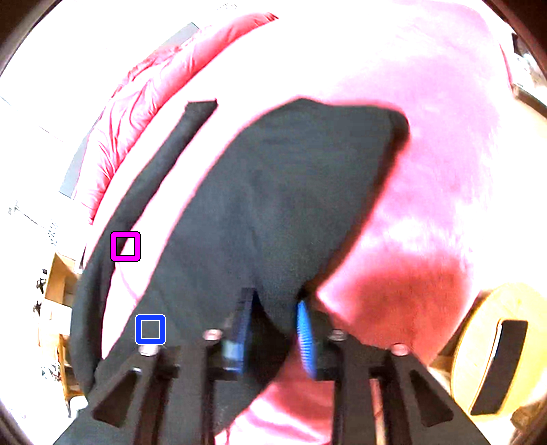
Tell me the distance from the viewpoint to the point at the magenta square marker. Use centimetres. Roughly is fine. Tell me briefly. I'd estimate 31cm.
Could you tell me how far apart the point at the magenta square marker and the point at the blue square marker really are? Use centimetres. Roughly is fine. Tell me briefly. About 20cm apart.
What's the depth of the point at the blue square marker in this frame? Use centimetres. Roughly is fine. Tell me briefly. Depth: 18cm.
